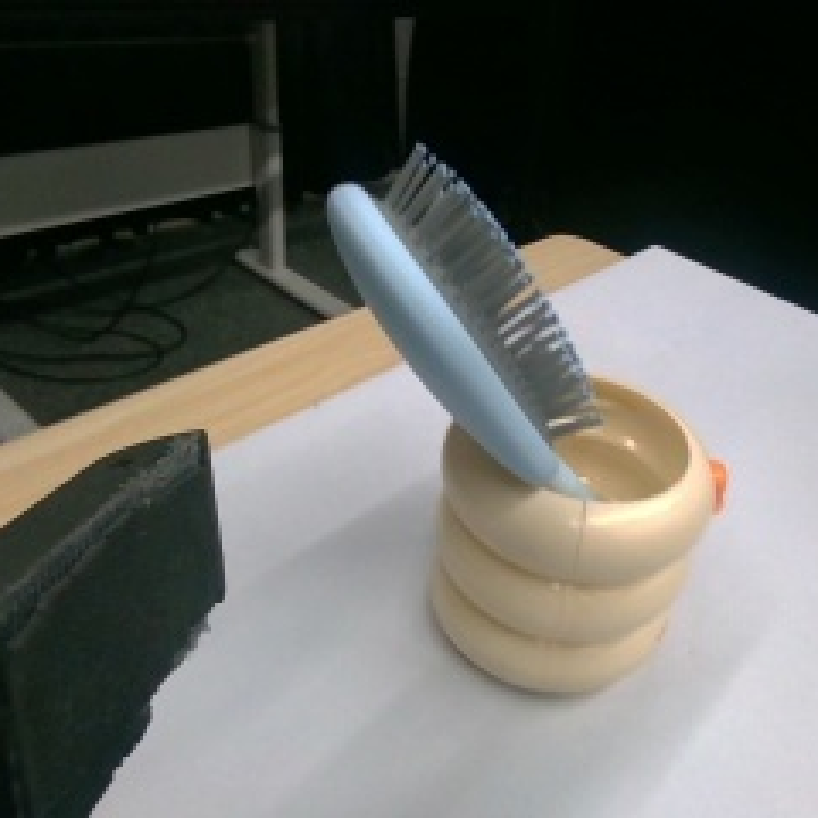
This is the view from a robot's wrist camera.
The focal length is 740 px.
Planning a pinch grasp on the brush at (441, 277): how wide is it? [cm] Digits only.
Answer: 3.8
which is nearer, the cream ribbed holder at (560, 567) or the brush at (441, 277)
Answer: brush
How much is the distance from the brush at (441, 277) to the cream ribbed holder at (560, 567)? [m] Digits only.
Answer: 0.114
